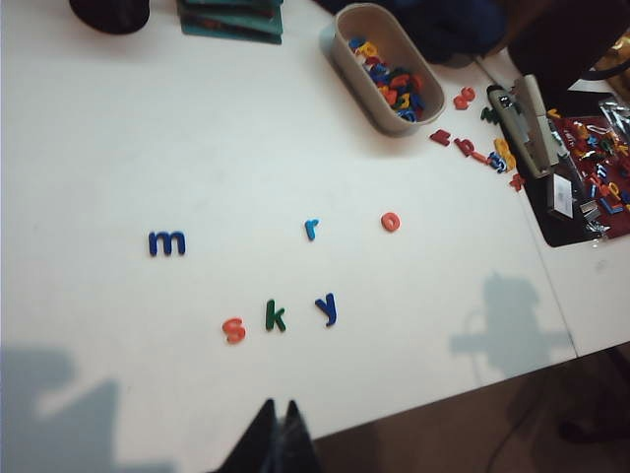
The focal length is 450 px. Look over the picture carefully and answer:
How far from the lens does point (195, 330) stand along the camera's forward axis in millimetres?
434

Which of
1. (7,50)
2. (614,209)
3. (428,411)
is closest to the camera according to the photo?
(7,50)

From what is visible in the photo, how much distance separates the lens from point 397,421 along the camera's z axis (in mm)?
1331

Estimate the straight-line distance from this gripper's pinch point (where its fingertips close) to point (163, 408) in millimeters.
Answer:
353

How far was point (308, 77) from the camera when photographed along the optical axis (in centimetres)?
60.3

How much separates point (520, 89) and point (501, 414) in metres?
1.17

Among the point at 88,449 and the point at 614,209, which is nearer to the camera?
the point at 88,449

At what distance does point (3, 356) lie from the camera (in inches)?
14.45

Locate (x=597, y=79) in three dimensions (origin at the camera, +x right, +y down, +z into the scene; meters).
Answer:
(0.502, -0.291, 0.823)

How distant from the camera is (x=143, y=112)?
0.49 metres

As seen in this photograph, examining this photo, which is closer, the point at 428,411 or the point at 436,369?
the point at 436,369

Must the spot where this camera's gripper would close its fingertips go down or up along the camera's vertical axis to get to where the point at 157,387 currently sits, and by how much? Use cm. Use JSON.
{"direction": "down", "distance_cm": 9.7}

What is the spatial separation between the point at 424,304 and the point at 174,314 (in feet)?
0.96

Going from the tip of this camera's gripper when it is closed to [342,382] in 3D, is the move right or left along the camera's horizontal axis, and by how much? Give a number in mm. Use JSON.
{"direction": "right", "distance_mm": 29}

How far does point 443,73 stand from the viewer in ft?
2.36

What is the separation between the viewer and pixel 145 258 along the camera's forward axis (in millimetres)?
438

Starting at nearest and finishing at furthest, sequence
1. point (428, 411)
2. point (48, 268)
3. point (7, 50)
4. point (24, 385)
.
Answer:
point (24, 385)
point (48, 268)
point (7, 50)
point (428, 411)

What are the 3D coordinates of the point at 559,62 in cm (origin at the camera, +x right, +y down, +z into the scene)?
(40.8, -30.3, 77.6)

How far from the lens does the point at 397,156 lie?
61.9 centimetres

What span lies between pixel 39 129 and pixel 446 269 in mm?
485

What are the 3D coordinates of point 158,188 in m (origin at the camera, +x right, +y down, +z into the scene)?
(-0.172, -0.051, 0.468)

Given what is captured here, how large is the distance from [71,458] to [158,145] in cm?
30.5

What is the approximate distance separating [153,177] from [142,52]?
0.517 ft

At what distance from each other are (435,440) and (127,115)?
127.3cm

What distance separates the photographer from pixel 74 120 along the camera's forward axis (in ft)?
1.50

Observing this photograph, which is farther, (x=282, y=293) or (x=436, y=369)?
(x=436, y=369)

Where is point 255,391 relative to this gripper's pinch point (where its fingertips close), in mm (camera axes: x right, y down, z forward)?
(-57, 112, 341)
